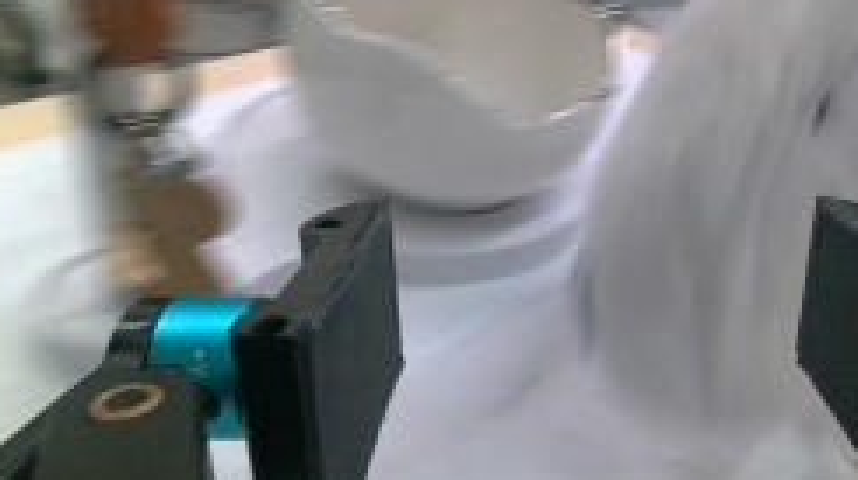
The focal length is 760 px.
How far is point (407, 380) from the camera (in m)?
0.248
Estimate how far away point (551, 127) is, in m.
0.273
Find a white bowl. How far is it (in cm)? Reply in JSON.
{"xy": [467, 47], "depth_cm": 33.9}
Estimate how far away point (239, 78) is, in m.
0.414
